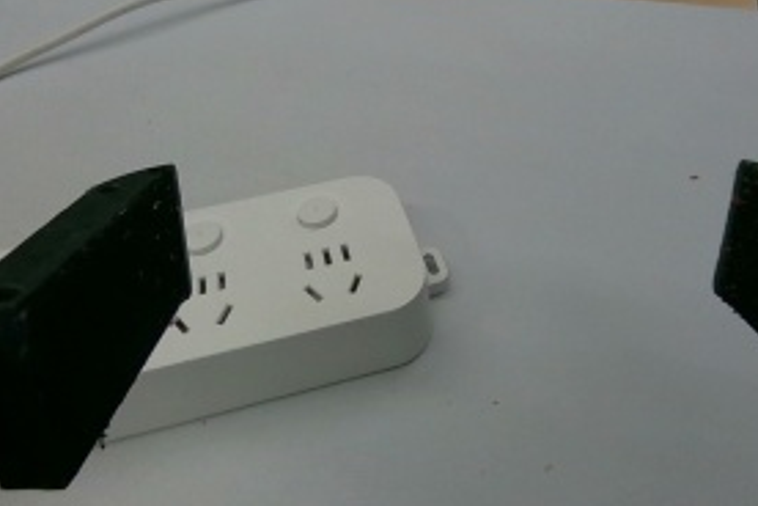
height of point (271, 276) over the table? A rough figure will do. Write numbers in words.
Three centimetres.
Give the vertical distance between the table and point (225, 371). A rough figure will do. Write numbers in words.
Two centimetres.
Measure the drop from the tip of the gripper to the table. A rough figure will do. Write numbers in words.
Ten centimetres.
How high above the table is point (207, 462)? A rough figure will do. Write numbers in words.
Zero centimetres.
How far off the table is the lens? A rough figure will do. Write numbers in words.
Eighteen centimetres.
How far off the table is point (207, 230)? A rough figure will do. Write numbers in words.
Three centimetres.
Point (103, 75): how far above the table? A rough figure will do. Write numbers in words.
Zero centimetres.
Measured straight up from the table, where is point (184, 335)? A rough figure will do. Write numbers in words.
Three centimetres.
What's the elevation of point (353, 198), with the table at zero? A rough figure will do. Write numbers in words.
Three centimetres.
